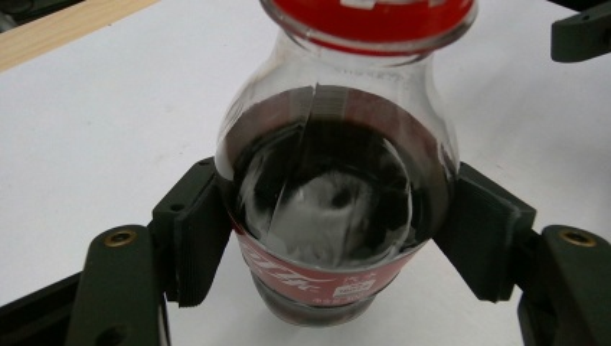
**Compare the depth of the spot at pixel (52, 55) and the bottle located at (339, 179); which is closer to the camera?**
The bottle located at (339, 179)

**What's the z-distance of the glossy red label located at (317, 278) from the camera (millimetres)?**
About 79 mm

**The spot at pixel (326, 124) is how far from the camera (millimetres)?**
About 68 mm

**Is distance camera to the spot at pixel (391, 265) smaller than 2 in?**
No

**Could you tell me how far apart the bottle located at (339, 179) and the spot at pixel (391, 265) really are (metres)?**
About 0.028 m

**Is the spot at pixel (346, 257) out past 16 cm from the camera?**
No

